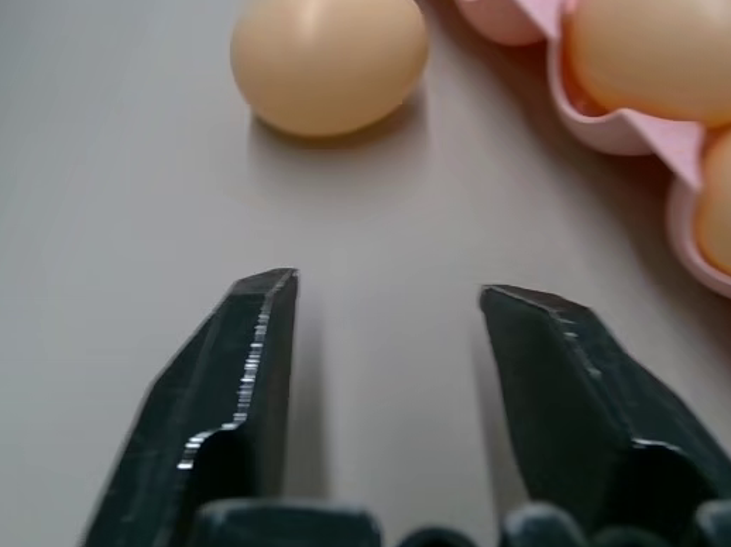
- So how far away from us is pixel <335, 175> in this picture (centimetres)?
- 14.1 centimetres.
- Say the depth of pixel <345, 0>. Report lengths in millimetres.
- 124 millimetres.
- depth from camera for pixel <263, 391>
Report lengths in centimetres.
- 6.5 centimetres.
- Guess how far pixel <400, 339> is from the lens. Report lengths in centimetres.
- 12.0 centimetres.
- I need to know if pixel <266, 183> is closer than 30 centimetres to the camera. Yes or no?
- Yes.
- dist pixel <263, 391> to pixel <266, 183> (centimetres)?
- 8.2 centimetres.
